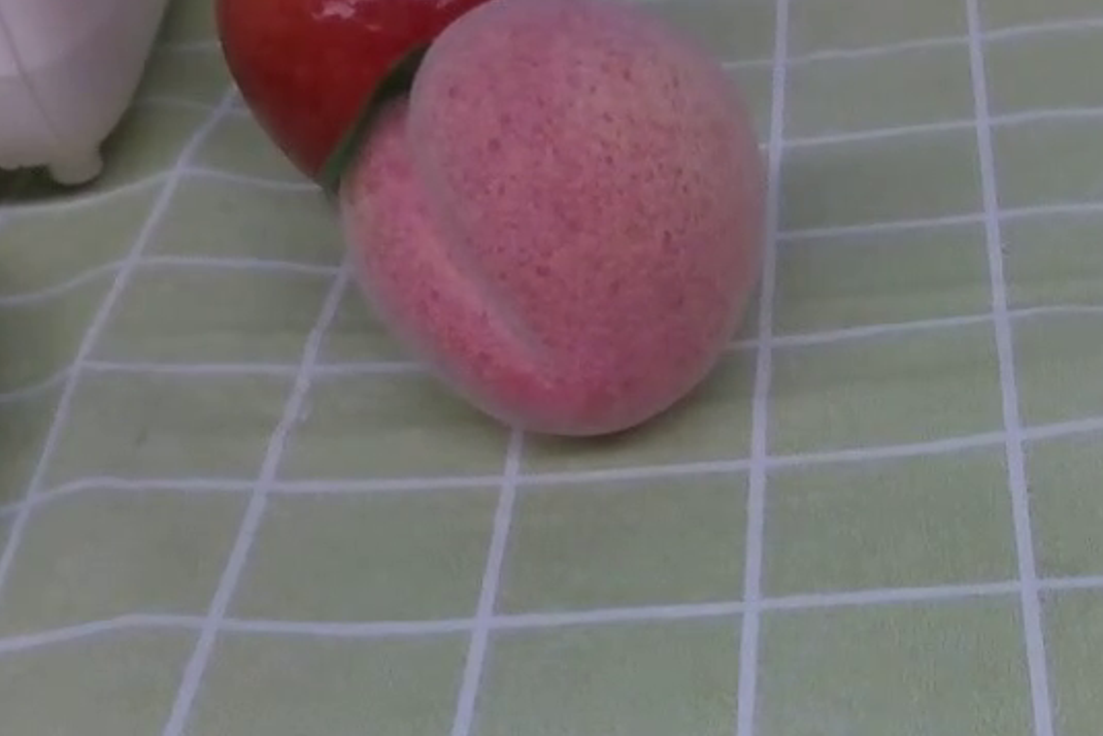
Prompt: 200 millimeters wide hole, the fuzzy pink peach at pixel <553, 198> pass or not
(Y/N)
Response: Y

